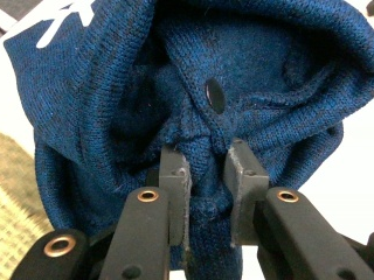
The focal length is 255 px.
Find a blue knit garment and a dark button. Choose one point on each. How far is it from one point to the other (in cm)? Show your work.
Blue knit garment: pixel (259, 70), depth ≈ 9.7 cm
Dark button: pixel (215, 95), depth ≈ 8.8 cm
Gap across the image ≈ 2.1 cm
Depth gap = 9.7 − 8.8 = 0.9 cm
Distance = √(gap across the image² + depth gap²) = √(2.1² + 0.9²) = 2.3 cm
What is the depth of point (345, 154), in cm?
30.5
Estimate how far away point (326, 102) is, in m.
0.093
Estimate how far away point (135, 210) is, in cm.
6.5
